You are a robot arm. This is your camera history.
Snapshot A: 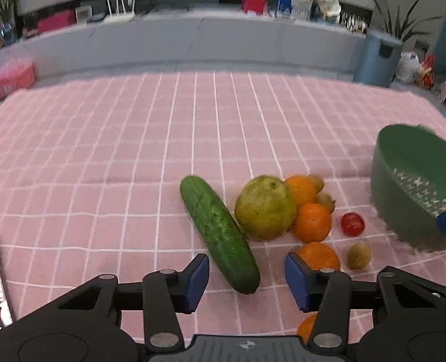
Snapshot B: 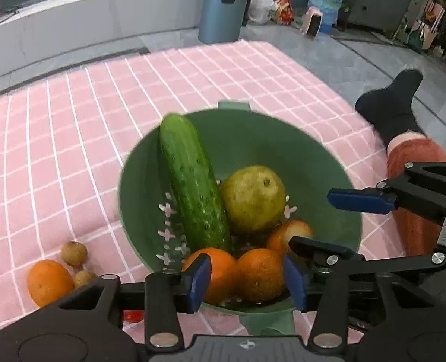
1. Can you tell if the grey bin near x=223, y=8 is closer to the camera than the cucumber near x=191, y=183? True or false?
False.
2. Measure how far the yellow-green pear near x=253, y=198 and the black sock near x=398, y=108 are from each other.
345 millimetres.
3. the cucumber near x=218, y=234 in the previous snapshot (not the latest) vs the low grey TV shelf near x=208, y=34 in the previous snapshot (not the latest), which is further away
The low grey TV shelf.
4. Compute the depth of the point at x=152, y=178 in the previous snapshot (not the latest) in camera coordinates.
348 millimetres.
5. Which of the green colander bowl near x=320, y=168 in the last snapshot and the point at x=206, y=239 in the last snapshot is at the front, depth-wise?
The point at x=206, y=239 in the last snapshot.
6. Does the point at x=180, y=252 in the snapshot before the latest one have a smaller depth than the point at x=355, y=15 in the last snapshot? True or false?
True.
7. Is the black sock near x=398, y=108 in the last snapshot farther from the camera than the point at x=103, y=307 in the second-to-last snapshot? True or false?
True.
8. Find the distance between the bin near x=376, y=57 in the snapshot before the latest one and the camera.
1336 millimetres.
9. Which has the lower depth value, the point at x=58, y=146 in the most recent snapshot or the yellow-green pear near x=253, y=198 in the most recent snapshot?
The yellow-green pear near x=253, y=198 in the most recent snapshot.
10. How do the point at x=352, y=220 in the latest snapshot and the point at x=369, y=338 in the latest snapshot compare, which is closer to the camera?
The point at x=369, y=338 in the latest snapshot.
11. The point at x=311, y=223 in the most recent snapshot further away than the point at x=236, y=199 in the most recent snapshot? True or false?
True.
